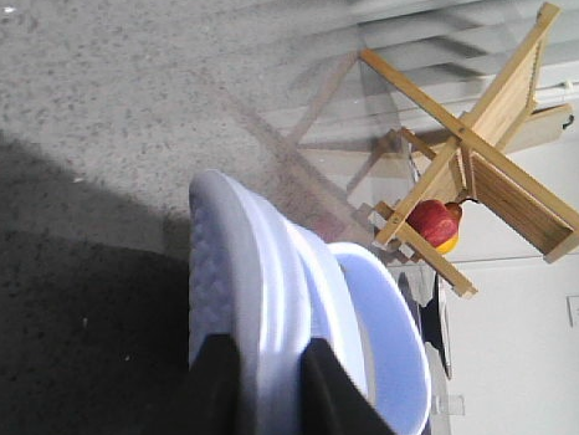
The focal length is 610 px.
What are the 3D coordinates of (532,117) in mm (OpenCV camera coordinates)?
(583, -241, 1499)

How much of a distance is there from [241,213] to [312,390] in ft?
0.136

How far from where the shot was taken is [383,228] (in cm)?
88.6

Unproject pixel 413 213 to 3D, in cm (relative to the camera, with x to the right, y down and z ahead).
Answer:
(18.4, -0.7, 92.0)

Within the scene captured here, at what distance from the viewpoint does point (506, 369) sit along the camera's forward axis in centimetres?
186.8

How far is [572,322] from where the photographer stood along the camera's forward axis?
182.0 cm

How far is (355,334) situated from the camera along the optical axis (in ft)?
0.679

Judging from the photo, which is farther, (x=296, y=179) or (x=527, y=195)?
(x=527, y=195)

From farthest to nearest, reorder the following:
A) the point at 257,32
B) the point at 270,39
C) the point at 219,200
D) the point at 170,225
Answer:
the point at 270,39
the point at 257,32
the point at 170,225
the point at 219,200

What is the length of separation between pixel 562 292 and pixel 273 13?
1.605 metres

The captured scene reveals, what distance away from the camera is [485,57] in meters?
1.148

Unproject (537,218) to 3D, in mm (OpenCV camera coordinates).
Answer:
(366, 1, 924)

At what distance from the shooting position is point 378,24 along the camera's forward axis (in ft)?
3.325

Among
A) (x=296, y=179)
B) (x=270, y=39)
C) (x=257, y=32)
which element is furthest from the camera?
(x=296, y=179)

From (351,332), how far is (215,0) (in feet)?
0.828

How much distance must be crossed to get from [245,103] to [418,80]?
2.927ft

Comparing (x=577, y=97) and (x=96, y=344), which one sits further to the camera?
(x=577, y=97)

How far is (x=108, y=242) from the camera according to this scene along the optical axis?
0.783ft

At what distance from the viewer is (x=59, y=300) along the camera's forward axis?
20.7 centimetres

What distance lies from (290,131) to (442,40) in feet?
2.177

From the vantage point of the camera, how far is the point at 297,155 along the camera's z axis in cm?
53.0

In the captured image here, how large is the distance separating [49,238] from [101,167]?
0.144ft
